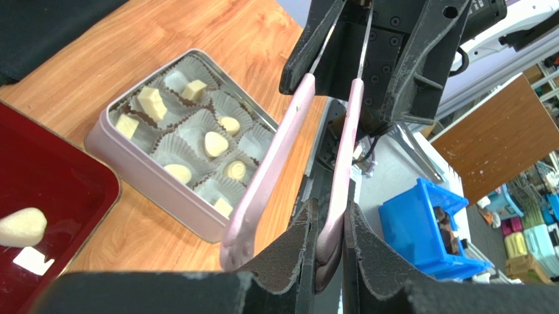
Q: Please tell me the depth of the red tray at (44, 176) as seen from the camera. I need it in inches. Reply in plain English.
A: Roughly 12.2 inches from the viewpoint.
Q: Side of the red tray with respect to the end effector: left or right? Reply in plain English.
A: Left, as far as I can tell.
